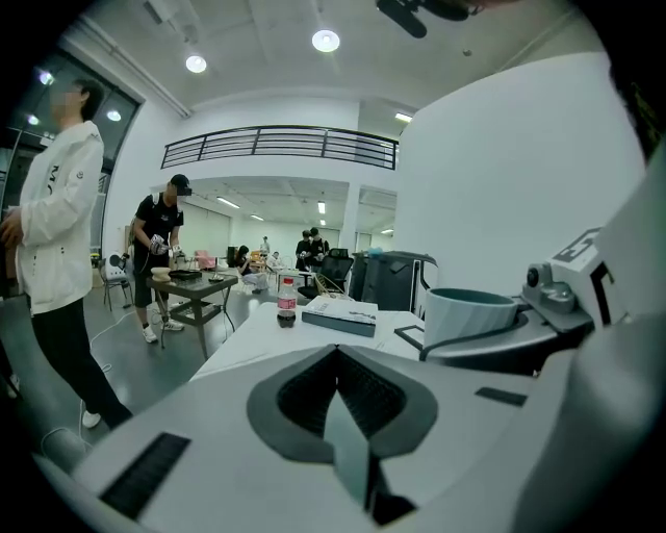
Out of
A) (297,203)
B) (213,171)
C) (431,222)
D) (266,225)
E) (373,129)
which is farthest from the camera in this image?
(266,225)

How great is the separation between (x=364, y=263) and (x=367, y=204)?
2457mm

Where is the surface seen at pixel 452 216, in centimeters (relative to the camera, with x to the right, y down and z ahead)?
(121.8, -55.4, 136.8)

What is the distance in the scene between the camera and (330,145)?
2763mm

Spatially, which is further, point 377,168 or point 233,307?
point 377,168

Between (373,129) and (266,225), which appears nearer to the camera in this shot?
(373,129)

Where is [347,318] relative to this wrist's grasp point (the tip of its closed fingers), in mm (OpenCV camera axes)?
(32, 107, 392)

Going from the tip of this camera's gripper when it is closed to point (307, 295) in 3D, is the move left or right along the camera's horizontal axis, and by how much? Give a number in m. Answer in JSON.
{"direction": "left", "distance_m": 0.348}

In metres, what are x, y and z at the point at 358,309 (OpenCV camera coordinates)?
(0.090, 0.154, 0.583)

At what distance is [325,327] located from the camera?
1.686 ft

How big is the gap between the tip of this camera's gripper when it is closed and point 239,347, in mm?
369

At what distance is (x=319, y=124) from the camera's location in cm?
275.1

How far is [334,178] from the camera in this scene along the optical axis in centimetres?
269.0

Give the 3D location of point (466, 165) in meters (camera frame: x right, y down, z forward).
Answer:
(1.294, -1.025, 1.102)

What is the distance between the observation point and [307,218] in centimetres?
547.5

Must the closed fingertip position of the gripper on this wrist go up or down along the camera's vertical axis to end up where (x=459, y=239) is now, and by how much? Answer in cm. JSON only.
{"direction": "up", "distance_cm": 33.6}

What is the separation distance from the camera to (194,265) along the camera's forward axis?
4413 millimetres

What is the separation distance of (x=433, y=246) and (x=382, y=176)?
1.84 m

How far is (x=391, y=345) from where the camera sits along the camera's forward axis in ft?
1.42

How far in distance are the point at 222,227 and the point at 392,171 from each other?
254.05 inches

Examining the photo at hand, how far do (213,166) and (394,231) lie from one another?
4.12 m

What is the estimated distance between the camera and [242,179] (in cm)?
282.6

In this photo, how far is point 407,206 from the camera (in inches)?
91.96

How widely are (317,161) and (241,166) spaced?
159.2 centimetres

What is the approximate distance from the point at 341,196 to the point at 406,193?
1.86 m

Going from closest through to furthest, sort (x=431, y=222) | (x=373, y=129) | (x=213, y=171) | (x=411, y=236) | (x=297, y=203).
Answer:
1. (x=431, y=222)
2. (x=411, y=236)
3. (x=213, y=171)
4. (x=373, y=129)
5. (x=297, y=203)
